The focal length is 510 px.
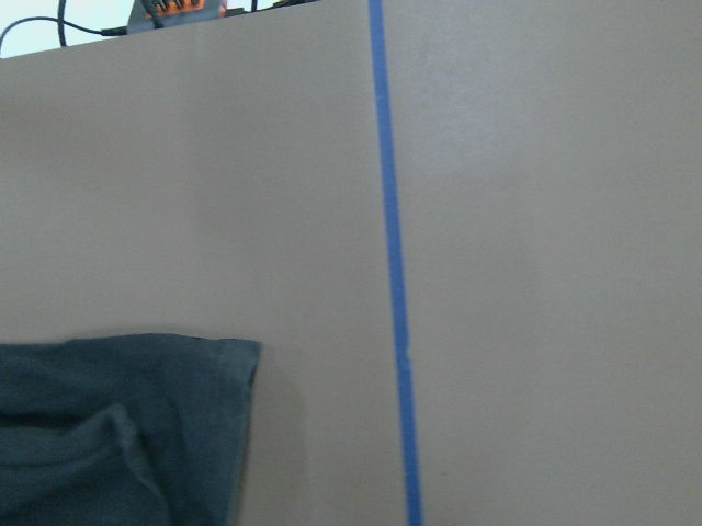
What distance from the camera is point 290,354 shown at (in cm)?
34.7

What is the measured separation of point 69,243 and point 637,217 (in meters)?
0.40

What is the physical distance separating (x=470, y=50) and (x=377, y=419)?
267mm

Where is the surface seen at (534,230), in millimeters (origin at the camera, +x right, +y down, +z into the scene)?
(123, -21, 341)

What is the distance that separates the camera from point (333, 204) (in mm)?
360

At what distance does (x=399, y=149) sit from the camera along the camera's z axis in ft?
1.18

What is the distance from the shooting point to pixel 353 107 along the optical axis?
37.0 centimetres

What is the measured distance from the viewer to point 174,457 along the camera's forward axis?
13.29 inches

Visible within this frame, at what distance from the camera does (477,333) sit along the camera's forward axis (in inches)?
13.18

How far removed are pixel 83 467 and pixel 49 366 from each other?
2.92 inches

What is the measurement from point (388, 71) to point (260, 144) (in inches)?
4.25

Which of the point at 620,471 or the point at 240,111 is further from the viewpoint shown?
the point at 240,111

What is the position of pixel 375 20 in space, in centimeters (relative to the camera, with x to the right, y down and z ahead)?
(1.7, -18.0, 37.8)

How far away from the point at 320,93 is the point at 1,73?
26.3 cm

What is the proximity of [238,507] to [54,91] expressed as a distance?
0.34 m

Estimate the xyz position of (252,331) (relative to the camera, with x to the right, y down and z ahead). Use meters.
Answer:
(-0.069, 0.049, 0.352)

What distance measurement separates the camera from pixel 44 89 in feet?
1.31

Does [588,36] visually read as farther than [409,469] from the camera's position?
Yes

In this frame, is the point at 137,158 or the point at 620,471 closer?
the point at 620,471

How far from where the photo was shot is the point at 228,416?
340mm

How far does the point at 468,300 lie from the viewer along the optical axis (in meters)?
0.34
